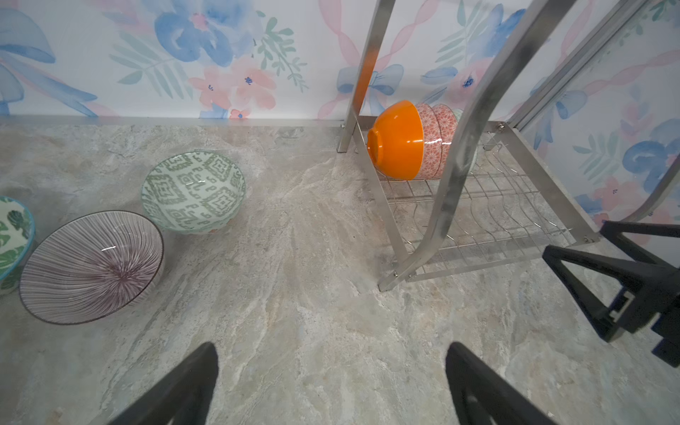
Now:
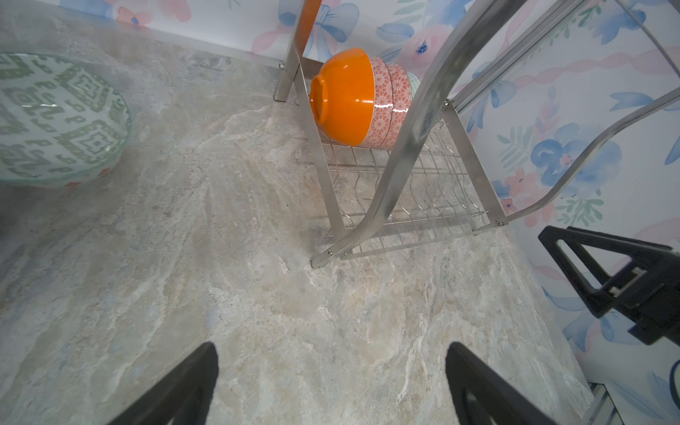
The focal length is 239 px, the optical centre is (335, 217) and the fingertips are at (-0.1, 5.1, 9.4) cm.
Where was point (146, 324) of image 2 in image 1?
[255, 334]
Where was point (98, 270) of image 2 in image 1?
[225, 291]
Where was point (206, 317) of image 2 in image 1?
[296, 330]
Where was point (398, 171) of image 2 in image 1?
[447, 196]
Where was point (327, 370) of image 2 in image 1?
[402, 389]
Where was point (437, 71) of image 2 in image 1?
[472, 109]
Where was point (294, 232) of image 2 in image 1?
[361, 260]
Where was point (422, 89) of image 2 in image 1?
[461, 125]
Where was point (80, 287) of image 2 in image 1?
[214, 303]
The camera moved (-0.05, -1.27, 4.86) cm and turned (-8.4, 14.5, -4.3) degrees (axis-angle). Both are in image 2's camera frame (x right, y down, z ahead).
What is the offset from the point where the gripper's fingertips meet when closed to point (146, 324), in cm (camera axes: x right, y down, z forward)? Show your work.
In image 1: (255, 334)
Lens distortion: small
Corrected for the turn = (255, 334) rotated by (8.4, -14.5, 4.3) degrees = (179, 296)
Disparity in x = 179 − 146 = 33 px
Pixels from centre = 179 − 335 = -156 px
Depth = (focal length × move right − pixels from centre × move ahead) ÷ disparity = (239 × (-0.05) − (-156) × 4.86) ÷ 33 = (-11.95 − (-758.16)) ÷ 33 = 746.21 ÷ 33 = 22.6 cm
Right of the camera ≈ -17.9 cm
Down from the camera ≈ 9.5 cm
Offset = (right, down, depth) − fingertips = (-17.9, 9.5, 22.6) − (-0.1, 5.1, 9.4) = (-17.8, 4.4, 13.2) cm
Between the fingers? no
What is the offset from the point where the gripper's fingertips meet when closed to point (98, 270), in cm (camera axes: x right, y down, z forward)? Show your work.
In image 1: (225, 291)
Lens distortion: small
Corrected for the turn = (225, 291) rotated by (8.4, -14.5, 4.3) degrees = (141, 251)
Disparity in x = 141 − 98 = 43 px
Pixels from centre = 141 − 335 = -194 px
Depth = (focal length × move right − pixels from centre × move ahead) ÷ disparity = (239 × (-0.05) − (-194) × 4.86) ÷ 43 = (-11.95 − (-942.84)) ÷ 43 = 930.89 ÷ 43 = 21.6 cm
Right of the camera ≈ -21.4 cm
Down from the camera ≈ 4.5 cm
Offset = (right, down, depth) − fingertips = (-21.4, 4.5, 21.6) − (-0.1, 5.1, 9.4) = (-21.3, -0.6, 12.2) cm
Between the fingers? no
